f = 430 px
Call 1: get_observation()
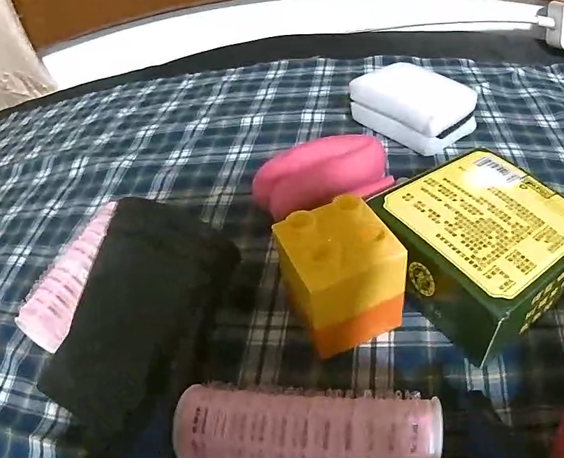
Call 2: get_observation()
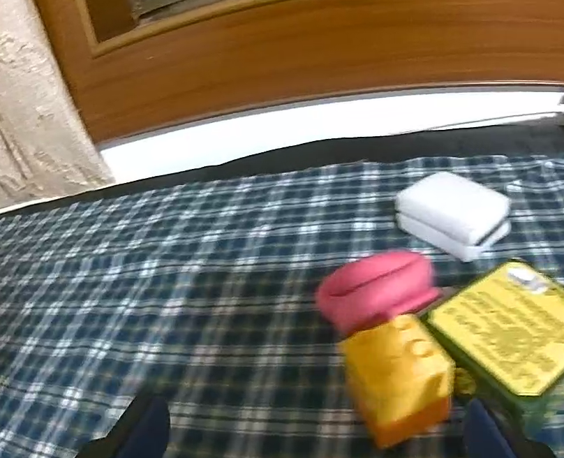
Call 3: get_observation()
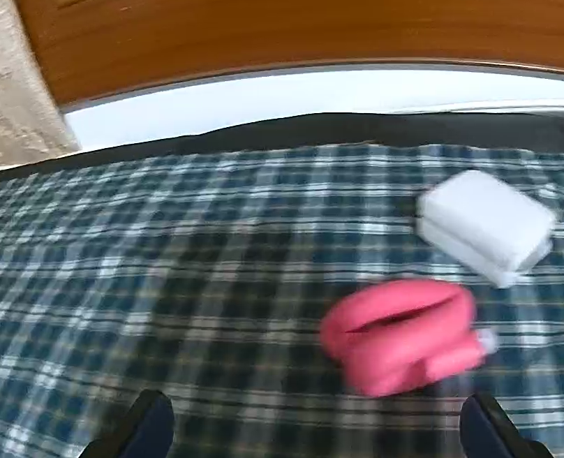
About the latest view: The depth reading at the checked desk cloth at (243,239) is 0.248m.
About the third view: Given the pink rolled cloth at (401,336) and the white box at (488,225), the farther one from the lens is the white box.
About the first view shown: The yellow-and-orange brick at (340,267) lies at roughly 0.119m from the camera.
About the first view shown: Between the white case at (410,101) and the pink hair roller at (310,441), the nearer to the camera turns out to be the pink hair roller.
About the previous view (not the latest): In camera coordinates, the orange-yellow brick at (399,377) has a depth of 0.138m.
